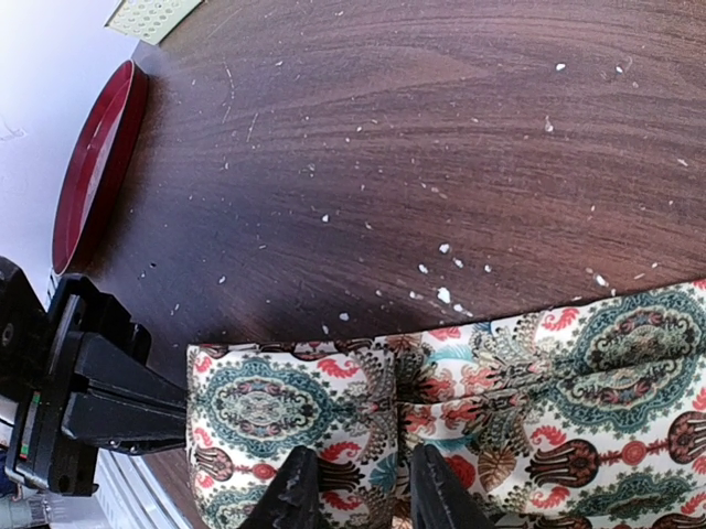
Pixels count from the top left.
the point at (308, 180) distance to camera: 16.4 cm
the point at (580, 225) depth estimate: 9.7 cm
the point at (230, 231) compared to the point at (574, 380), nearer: the point at (574, 380)
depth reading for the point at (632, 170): 8.9 cm
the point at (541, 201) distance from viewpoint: 10.5 cm
